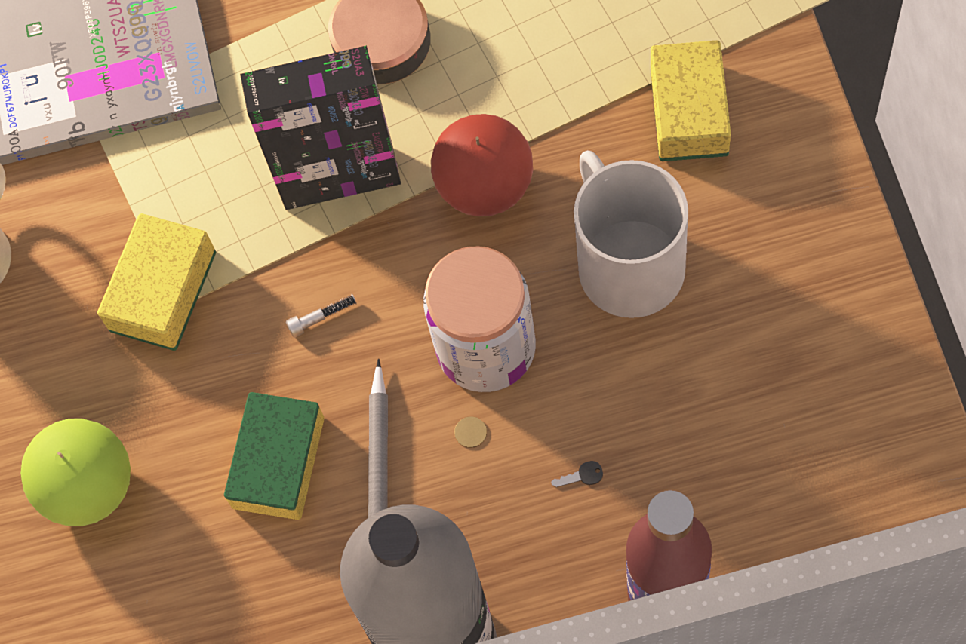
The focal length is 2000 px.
Operator: Between the bottle at pixel (x=666, y=547) and the bolt at pixel (x=317, y=316), which is at greater depth?
Robot: the bolt
Operator: Between the sponge at pixel (x=157, y=281) and pixel (x=862, y=123), which is at greater depth?
Robot: pixel (x=862, y=123)
Operator: Between pixel (x=756, y=613) and the key at pixel (x=582, y=475), which is at greater depth?
Robot: the key at pixel (x=582, y=475)
Operator: Between pixel (x=508, y=286) and pixel (x=19, y=25), which is at greater depth?
Robot: pixel (x=19, y=25)
Operator: Is pixel (x=284, y=168) in excess of 0.8 m from the lens? Answer yes or no.
Robot: yes
Operator: What is the distance between the camera and pixel (x=376, y=414)?
Robot: 1.59 m
